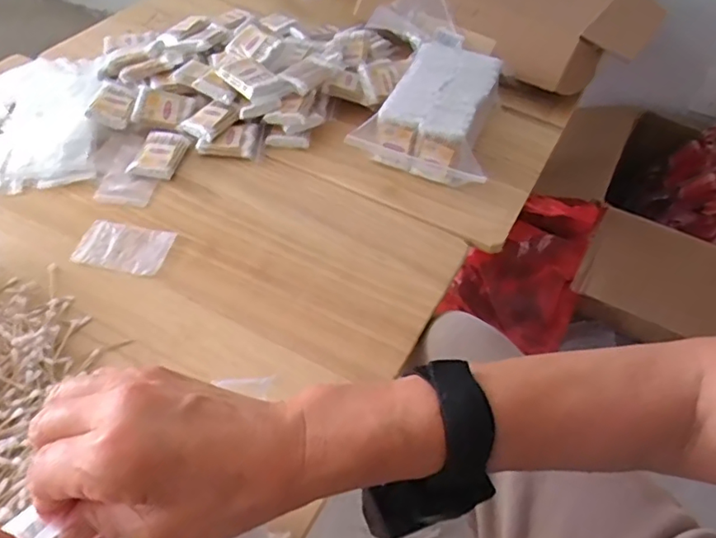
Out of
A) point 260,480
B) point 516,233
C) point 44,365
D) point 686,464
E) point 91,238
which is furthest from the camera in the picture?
point 516,233

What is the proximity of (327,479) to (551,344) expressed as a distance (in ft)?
3.297

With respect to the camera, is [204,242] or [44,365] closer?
[44,365]

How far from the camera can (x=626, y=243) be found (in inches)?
39.16

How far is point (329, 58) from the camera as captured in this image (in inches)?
30.83

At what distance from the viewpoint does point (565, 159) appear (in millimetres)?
1197

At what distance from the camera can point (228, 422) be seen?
0.243 meters

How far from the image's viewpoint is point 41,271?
62.0 centimetres

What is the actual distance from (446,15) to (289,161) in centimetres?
38.2

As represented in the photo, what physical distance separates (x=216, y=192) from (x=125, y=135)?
15.8cm

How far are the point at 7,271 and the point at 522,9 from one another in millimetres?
751

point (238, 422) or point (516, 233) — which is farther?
point (516, 233)

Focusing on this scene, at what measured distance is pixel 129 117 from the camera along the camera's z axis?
748 millimetres

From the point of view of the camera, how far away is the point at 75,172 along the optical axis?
69.8cm

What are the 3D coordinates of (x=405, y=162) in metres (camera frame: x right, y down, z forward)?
(0.060, -0.136, 0.704)

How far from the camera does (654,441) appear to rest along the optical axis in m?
0.278

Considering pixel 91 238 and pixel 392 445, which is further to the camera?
pixel 91 238

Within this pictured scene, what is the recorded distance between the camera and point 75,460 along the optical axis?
0.218 m

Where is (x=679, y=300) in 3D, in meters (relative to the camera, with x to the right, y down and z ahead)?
(0.601, 0.059, 1.037)

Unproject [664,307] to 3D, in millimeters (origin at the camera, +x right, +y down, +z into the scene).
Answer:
(584, 73, 1056)

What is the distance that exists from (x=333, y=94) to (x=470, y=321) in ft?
1.319

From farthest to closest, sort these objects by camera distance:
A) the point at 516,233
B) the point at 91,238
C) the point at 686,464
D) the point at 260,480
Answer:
the point at 516,233 → the point at 91,238 → the point at 686,464 → the point at 260,480

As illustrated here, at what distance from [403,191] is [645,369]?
1.525 ft
